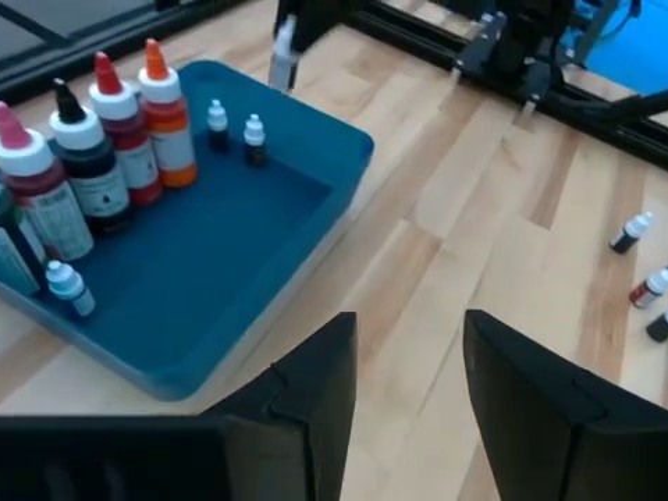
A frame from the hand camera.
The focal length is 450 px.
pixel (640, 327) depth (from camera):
37.5 cm
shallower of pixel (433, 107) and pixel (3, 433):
Pixel (3, 433)
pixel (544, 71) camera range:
57.7 cm
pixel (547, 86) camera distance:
57.0 cm
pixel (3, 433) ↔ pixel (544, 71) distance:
67.1 cm
